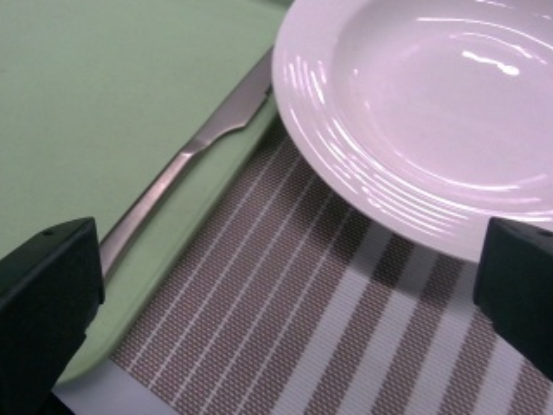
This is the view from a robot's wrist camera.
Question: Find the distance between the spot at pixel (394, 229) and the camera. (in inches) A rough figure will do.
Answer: 6 inches

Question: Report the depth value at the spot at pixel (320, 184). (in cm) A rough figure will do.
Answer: 20 centimetres

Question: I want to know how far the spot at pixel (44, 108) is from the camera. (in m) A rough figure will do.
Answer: 0.23 metres

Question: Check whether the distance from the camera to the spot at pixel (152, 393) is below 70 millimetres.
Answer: no

